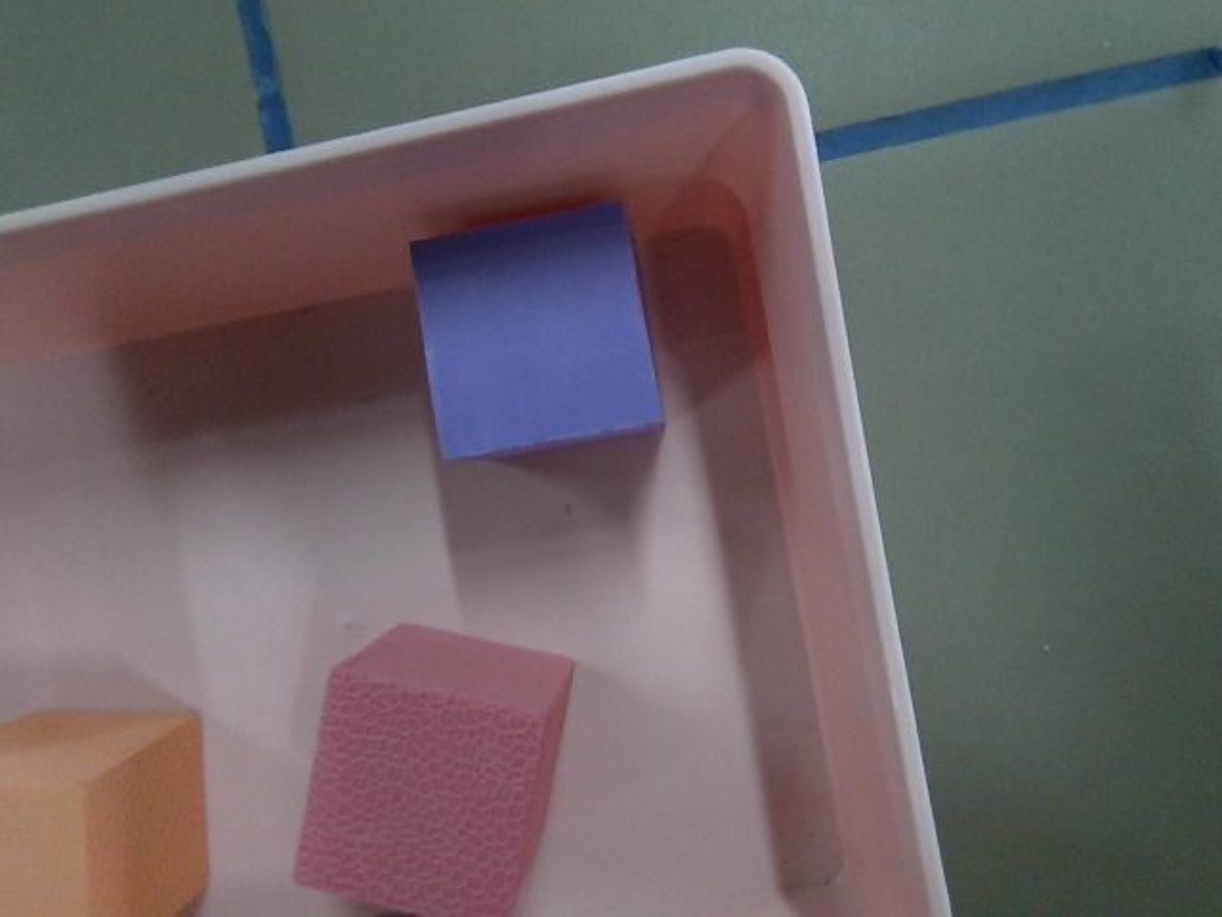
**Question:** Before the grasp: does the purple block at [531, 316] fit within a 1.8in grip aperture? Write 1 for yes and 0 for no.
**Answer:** 0

